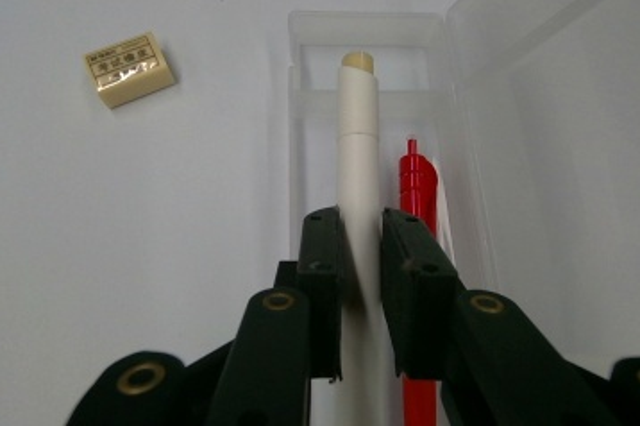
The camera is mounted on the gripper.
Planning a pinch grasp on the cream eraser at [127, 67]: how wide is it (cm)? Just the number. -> 3.1
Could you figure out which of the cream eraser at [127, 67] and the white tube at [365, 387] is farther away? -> cream eraser
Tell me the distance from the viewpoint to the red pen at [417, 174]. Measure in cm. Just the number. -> 16.0
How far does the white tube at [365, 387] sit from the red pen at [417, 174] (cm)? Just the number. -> 9.8
